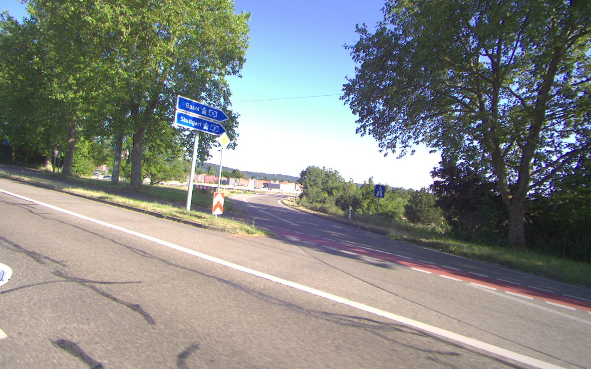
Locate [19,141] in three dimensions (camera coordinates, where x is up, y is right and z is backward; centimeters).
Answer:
(670, -3738, -4096)

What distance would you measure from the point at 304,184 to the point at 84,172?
135ft

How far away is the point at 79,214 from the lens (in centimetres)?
949

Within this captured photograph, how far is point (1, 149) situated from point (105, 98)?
48.3m

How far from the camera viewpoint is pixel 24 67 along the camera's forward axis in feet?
76.5

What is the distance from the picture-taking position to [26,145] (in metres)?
47.8

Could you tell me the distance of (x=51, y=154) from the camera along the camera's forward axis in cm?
4087

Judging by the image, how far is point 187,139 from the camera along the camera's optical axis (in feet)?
76.9

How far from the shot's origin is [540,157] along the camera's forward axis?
755 inches

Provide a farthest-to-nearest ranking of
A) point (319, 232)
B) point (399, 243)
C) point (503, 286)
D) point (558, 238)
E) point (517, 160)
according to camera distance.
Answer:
point (517, 160)
point (558, 238)
point (399, 243)
point (319, 232)
point (503, 286)

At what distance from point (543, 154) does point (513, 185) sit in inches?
89.2

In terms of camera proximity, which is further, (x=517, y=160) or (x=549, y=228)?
(x=517, y=160)

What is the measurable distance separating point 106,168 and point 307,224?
79.8 metres

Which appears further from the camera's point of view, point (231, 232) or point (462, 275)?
point (231, 232)

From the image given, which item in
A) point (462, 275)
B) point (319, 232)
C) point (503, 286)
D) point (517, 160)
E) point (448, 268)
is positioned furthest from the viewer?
point (517, 160)

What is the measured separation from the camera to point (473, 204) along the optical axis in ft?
67.3

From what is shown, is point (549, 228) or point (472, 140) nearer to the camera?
point (472, 140)

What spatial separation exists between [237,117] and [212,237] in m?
20.1

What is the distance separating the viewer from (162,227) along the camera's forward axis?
9124 mm

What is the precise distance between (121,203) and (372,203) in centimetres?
2577

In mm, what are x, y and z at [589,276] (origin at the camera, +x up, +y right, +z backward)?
(-2664, 9636, -9992)

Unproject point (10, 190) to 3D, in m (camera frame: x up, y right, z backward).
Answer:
(0.09, -12.72, -13.50)

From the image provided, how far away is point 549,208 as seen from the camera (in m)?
15.6
